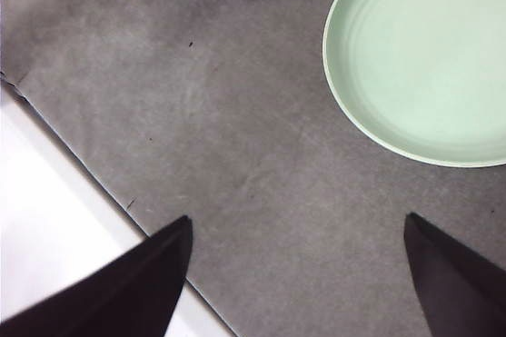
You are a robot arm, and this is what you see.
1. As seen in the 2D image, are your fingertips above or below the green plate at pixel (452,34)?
below
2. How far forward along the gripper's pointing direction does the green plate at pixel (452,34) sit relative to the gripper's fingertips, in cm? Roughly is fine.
22 cm
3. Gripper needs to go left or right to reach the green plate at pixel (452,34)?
right
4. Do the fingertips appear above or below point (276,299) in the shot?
above
